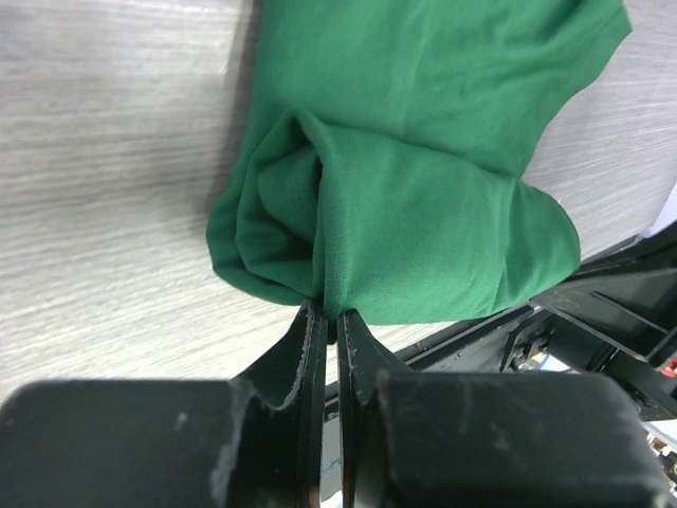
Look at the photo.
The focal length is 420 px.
At what distance from the camera does the surface at (396, 91) appear?
around 20.8 centimeters
Guess how far the surface at (632, 290) is from the lens.
around 26.2 centimeters
Has the surface at (156, 31) got more than 20 centimeters of space between it and the camera? (Y/N)
N
Is the surface at (548, 273) farther from the camera than the surface at (621, 147)? (Y/N)
N
In this photo, does the surface at (198, 298) lie less than 38 centimeters from the point the shot was taken from? (Y/N)
Y
Distance of the surface at (246, 15) from camera < 10 centimeters? (Y/N)
N
